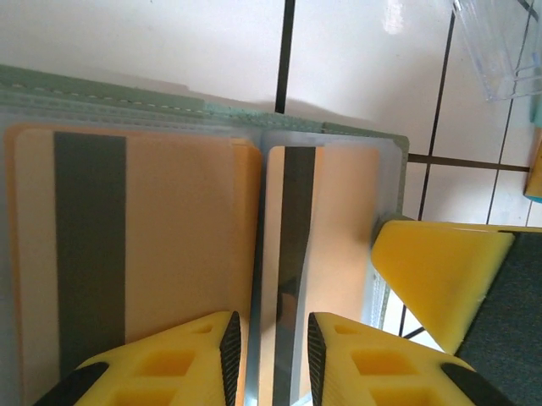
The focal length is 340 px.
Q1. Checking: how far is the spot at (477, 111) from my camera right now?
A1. Its depth is about 19.0 centimetres.

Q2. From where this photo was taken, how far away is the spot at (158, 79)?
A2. It's about 7.9 centimetres away.

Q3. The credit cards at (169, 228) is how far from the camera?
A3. 7.6 centimetres.

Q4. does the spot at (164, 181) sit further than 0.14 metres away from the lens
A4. No

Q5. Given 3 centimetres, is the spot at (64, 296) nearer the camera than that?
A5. No

